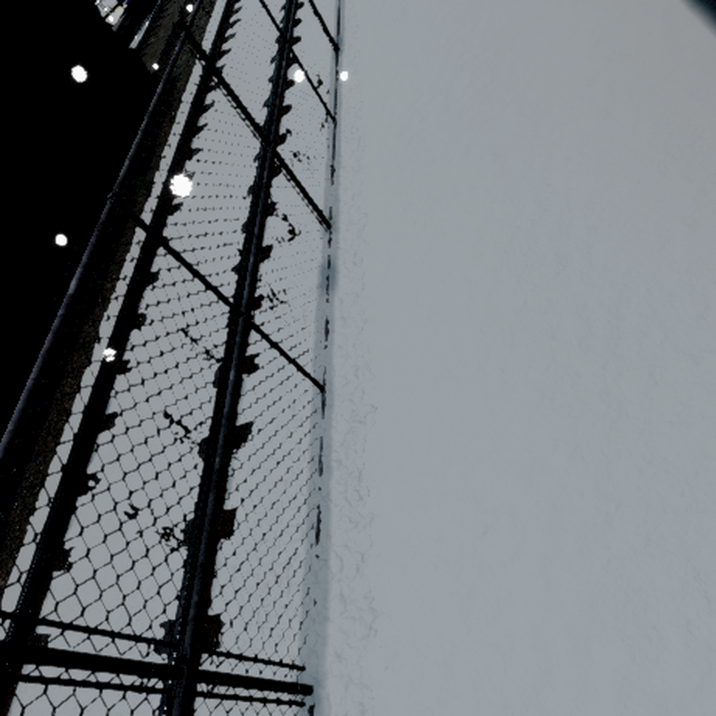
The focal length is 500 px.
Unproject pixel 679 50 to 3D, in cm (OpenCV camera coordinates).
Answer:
(274, -261, 469)

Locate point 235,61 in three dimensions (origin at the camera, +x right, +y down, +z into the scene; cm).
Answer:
(-248, -585, 1038)

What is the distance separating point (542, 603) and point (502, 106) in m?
4.91

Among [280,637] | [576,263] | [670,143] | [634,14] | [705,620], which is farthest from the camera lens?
[634,14]

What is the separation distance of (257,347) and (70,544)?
260 centimetres

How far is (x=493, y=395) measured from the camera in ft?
10.9

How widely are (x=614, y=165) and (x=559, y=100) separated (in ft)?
4.41

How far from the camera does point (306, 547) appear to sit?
323 cm

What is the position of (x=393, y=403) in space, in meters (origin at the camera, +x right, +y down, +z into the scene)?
(0.25, 0.35, 3.65)

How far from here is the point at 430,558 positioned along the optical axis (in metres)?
2.86

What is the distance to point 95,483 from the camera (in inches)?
190

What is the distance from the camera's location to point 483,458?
3076 mm

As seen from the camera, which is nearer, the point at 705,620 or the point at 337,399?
the point at 705,620

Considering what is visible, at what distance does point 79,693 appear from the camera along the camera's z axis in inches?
136

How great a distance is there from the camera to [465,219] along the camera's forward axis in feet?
14.6

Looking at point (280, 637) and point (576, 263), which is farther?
point (576, 263)

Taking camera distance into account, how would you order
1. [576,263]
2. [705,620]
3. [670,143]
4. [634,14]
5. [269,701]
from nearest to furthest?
[705,620]
[269,701]
[576,263]
[670,143]
[634,14]

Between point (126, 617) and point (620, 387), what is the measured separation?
12.8ft

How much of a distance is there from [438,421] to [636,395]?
1156 mm

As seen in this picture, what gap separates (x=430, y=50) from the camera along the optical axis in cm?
665

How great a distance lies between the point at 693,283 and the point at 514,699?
2.69 metres

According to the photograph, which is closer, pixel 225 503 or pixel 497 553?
pixel 497 553

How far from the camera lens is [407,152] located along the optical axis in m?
5.49
